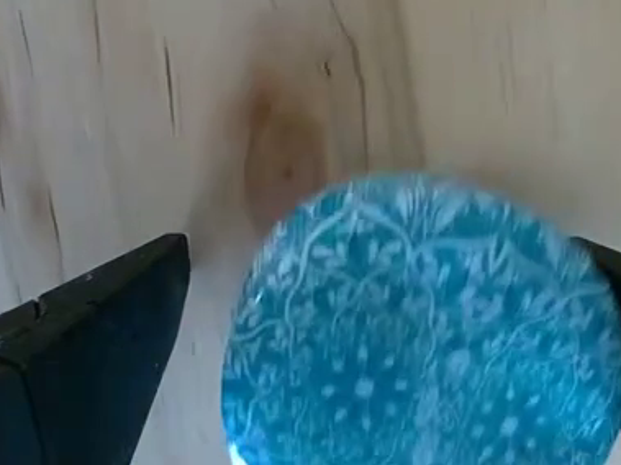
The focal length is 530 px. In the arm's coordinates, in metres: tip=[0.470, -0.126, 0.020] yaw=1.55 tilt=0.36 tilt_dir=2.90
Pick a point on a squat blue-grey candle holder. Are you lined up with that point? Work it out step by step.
Squat blue-grey candle holder: at (428, 329)
Going straight down, the gripper lands at: (373, 270)
Error right in the picture: about 0.001 m
Error up in the picture: about -0.002 m
Picture right, in the arm's axes = (cos(yaw), sin(yaw)) = (cos(1.55), sin(1.55)) = (0.021, 1.000)
Picture up, in the arm's axes = (-sin(yaw), cos(yaw)) = (-1.000, 0.021)
Move = error right * picture right + error up * picture up = 0.001 * (0.021, 1.000) + (-0.002) * (-1.000, 0.021) = (0.002, 0.001) m
Goal = tip + move = (0.470, -0.126) + (0.002, 0.001) = (0.472, -0.125) m
Distance to move = sqrt(0.002^2 + 0.001^2) = 0.002 m
Lined up (within 0.02 m)? 0.002 < 0.02, so yes
